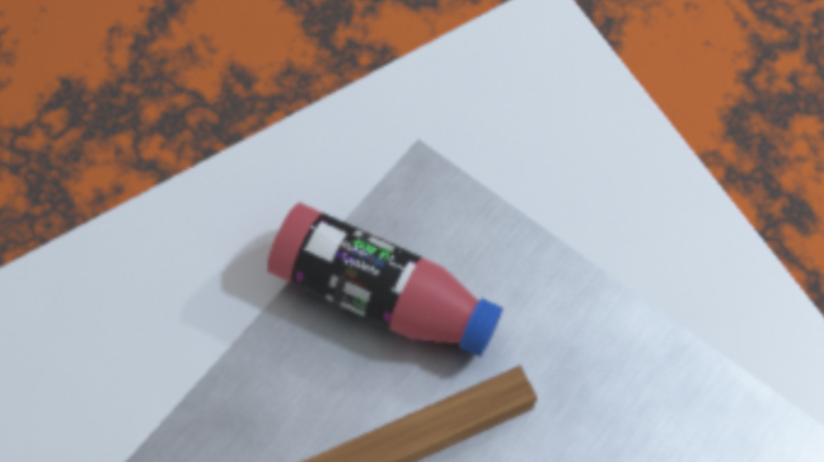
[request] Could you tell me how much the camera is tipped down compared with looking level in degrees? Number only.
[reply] 65
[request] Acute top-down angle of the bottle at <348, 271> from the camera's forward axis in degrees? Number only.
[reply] 69
